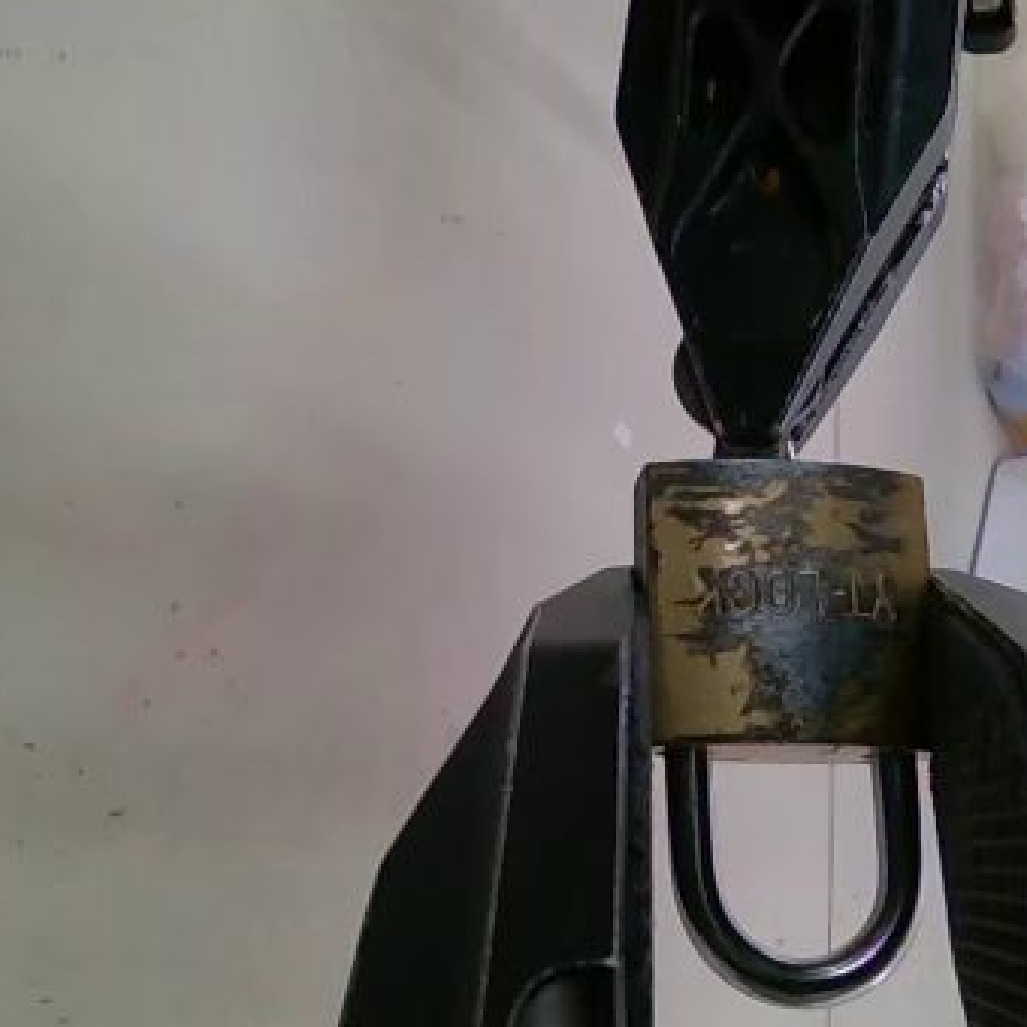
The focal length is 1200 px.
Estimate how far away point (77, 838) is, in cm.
15.1
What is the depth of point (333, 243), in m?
0.210
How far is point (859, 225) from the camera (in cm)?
10.1
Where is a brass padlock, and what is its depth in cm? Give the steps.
Location: (789, 605)
Edge pixels: (781, 740), (785, 459)
Span in pixels = sqrt((785 - 781)^2 + (740 - 459)^2) = 281 px
Actual span: about 2.3 cm
Depth = focal length * actual span / span in pixels = 1200 * 2.3 / 281 = 9.8 cm
